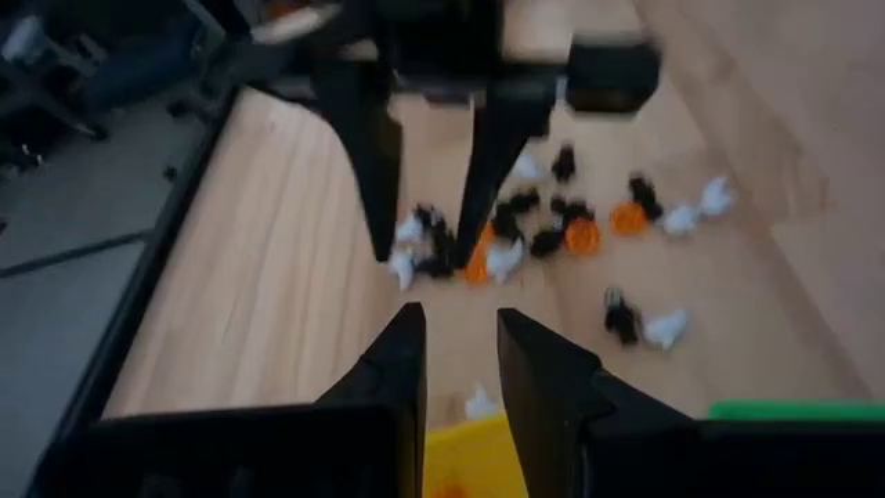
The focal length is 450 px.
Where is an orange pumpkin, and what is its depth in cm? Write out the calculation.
Location: (582, 233)
Edge pixels: (582, 217), (582, 255)
Size in the image = 255 - 217 = 38 px
Actual size ≈ 2.8 cm
Depth = focal length × actual size / size in the image = 450 × 2.8 / 38 = 33.2 cm
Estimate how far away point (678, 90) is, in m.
0.377
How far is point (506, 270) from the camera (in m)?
0.320
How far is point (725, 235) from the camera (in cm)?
28.8
